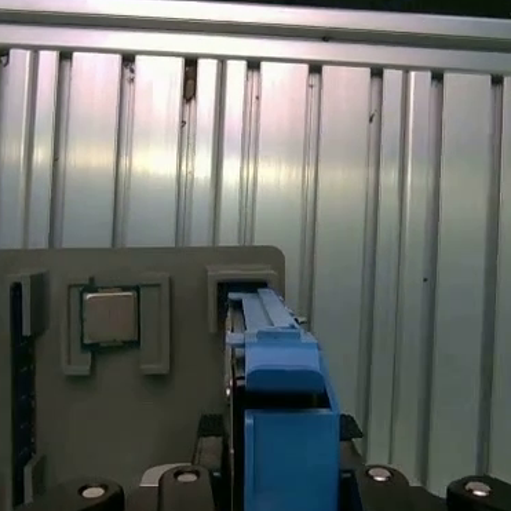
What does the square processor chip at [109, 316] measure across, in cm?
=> 3.3
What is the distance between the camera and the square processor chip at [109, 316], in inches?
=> 12.9
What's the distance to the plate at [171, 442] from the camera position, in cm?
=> 33.5
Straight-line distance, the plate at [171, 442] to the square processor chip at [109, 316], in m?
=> 0.088
